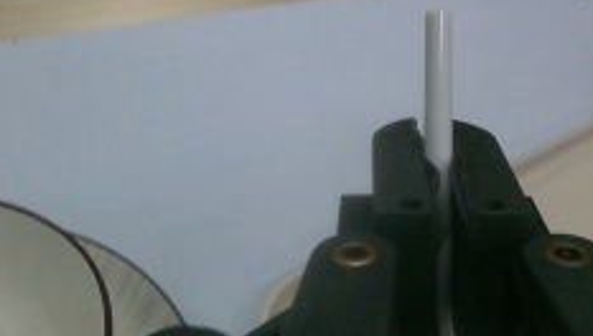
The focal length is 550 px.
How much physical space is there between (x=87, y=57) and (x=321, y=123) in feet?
0.51

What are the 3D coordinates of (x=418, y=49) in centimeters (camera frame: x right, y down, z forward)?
(10.3, -10.0, 45.1)

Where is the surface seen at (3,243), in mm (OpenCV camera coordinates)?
(-94, 24, 198)

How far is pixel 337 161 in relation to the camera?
1.107ft

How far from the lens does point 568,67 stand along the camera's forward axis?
0.48 m

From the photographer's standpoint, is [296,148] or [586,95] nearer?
[296,148]

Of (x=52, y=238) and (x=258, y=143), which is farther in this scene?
(x=258, y=143)

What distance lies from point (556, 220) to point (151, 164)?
240mm

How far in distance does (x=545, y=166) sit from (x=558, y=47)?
19.9 cm

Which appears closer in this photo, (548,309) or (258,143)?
(548,309)

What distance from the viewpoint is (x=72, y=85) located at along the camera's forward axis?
35.0 centimetres

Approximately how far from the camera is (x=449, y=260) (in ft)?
0.28

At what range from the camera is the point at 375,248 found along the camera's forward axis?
7.2cm

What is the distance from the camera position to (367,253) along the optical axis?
71 mm

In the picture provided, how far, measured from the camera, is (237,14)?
44.3 centimetres

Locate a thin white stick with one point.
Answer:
(439,77)

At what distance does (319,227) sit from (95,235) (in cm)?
10.8

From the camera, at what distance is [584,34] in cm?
53.3
